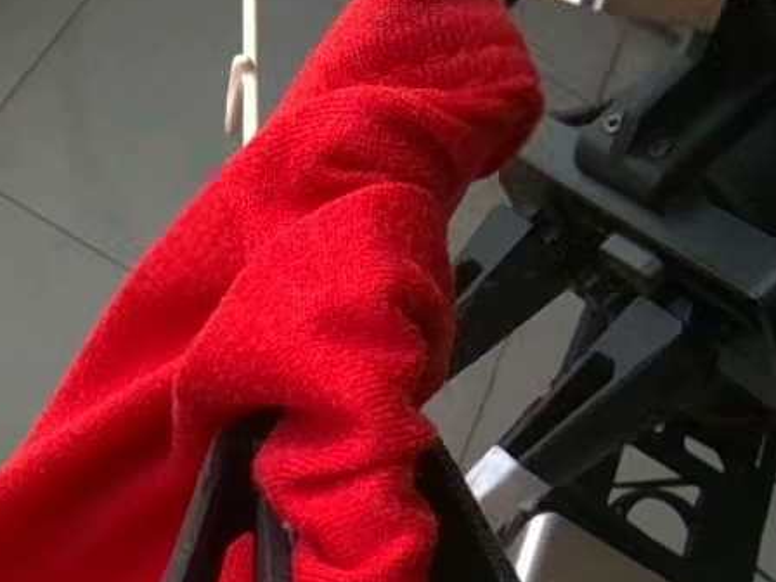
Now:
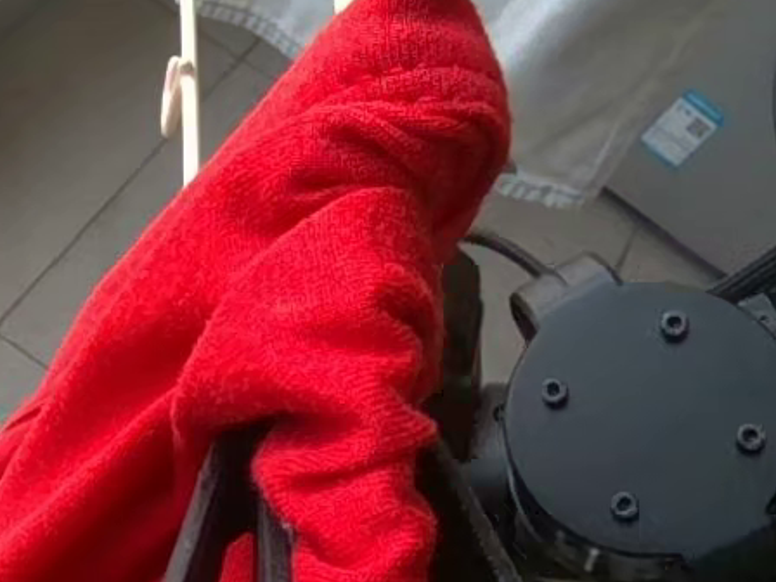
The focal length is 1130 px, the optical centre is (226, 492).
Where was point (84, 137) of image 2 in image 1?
out of view
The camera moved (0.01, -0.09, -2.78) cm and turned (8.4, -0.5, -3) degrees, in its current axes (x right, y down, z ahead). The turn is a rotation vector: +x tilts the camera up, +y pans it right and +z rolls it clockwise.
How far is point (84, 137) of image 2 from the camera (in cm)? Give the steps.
In image 1: out of view, so can't triangulate
Estimated depth ≈ 136.2 cm
